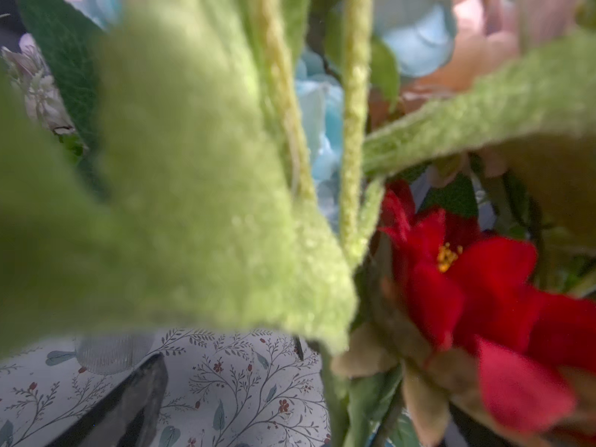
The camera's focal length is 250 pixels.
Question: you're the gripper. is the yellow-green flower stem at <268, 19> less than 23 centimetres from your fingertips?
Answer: Yes.

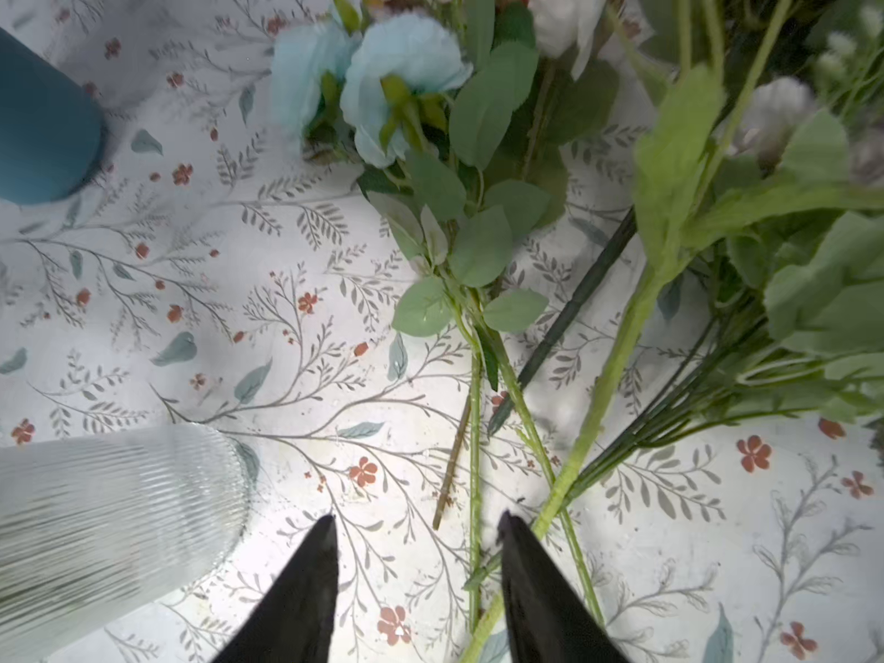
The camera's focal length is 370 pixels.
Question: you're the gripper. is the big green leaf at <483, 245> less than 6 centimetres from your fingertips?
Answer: No.

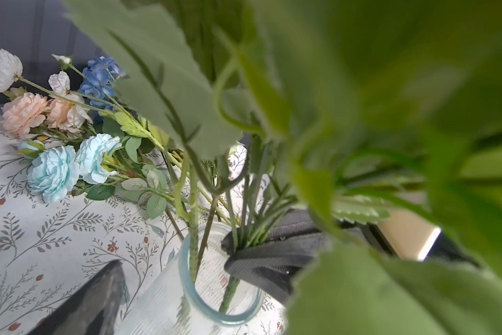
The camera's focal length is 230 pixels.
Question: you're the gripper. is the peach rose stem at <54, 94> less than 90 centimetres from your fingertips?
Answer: Yes.

